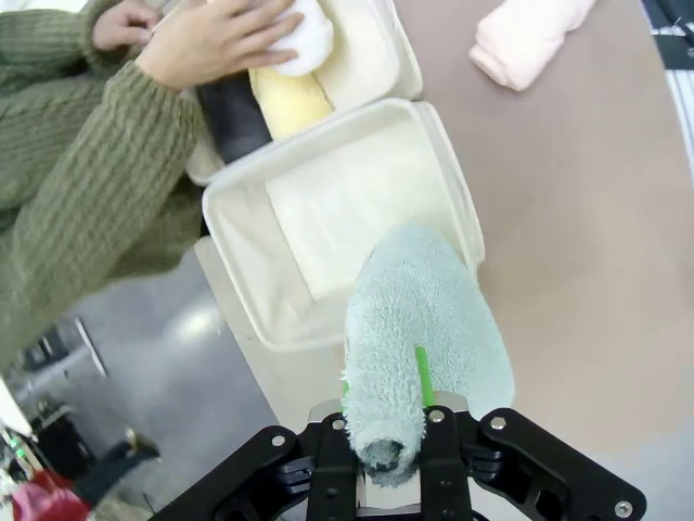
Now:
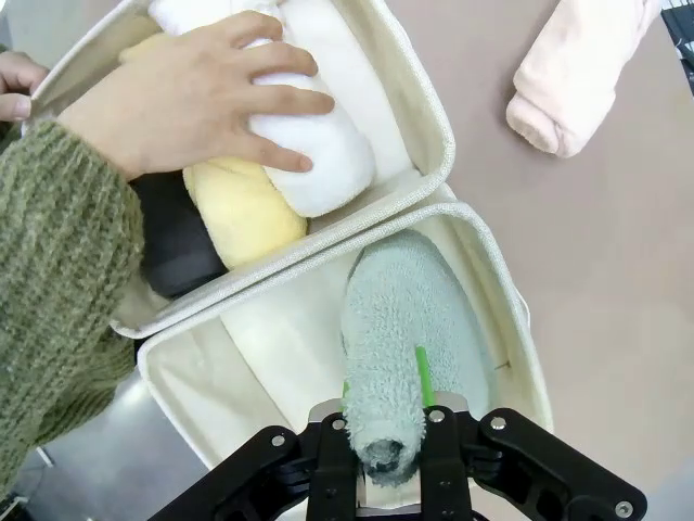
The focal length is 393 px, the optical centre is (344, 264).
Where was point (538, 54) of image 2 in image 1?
[492, 13]
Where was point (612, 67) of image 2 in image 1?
[548, 21]
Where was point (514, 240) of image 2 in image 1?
[484, 153]
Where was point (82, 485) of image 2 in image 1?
[130, 397]
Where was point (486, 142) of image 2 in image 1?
[464, 78]
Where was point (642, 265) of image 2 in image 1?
[601, 191]
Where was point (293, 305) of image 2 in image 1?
[319, 187]
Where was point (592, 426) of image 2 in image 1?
[558, 337]
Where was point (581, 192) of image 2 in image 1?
[542, 122]
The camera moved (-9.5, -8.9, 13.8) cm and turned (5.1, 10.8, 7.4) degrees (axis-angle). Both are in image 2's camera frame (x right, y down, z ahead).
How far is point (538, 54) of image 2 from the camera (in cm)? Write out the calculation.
Match in image 1: (492, 13)
Lens distortion: too large to triangulate
Estimated depth ≈ 25.2 cm
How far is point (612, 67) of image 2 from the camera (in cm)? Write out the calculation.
Match in image 1: (548, 21)
Lens distortion: too large to triangulate
Estimated depth ≈ 23.1 cm
